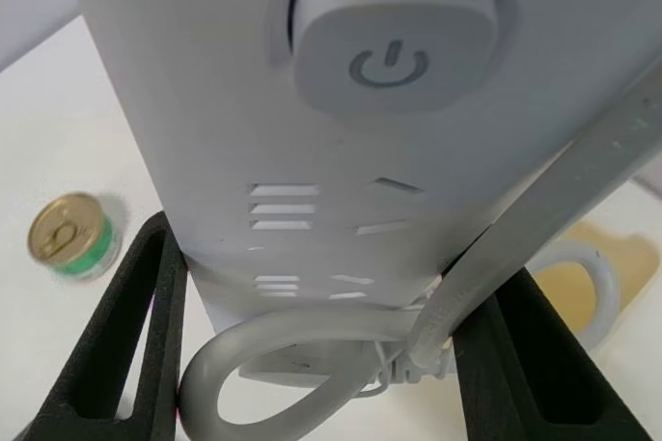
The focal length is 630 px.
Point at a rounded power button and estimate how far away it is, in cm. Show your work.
Position in the image: (394, 33)
Opposite edges: (292, 36), (497, 30)
Size in pixels = √((497 − 292)² + (36 − 30)²) = 205 px
True size ≈ 1.8 cm
Depth = focal length × true size / size in pixels = 630 × 1.8 / 205 = 5.5 cm
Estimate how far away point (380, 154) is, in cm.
7.8
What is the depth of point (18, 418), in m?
0.455
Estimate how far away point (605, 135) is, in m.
0.069
